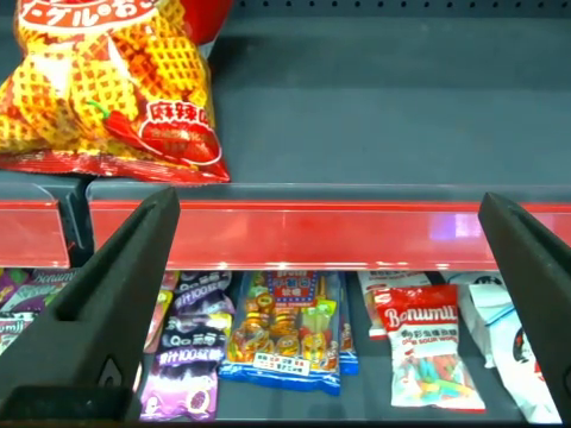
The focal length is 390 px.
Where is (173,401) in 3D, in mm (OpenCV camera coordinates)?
(-142, 238, 497)

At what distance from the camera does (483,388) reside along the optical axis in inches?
19.55

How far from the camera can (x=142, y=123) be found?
19.9 centimetres

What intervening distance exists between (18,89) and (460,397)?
0.54 metres

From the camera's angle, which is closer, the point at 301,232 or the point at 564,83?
the point at 301,232

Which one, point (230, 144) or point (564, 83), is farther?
point (564, 83)

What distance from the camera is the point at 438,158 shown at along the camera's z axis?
22.8cm

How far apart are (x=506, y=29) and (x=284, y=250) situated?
1.120ft

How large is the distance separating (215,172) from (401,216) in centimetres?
10.1

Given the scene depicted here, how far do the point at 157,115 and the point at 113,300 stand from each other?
137 millimetres

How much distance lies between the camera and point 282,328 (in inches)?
20.97

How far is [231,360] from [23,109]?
1.297 ft

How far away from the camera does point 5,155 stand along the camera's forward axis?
0.721ft

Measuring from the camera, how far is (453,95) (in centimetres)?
28.5

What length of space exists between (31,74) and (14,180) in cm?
6.1

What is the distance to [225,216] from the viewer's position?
20.8cm

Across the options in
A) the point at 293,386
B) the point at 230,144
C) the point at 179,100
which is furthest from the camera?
the point at 293,386

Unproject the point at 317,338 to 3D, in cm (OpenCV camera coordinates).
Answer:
(4.3, 16.8, 52.2)

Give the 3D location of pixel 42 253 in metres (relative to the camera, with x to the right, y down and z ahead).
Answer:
(-0.137, 0.023, 0.225)

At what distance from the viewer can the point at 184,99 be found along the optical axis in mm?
206

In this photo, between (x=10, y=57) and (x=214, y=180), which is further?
(x=10, y=57)

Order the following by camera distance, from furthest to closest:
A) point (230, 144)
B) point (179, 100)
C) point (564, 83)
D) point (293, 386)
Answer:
point (293, 386), point (564, 83), point (230, 144), point (179, 100)

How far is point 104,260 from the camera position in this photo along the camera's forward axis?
92 mm
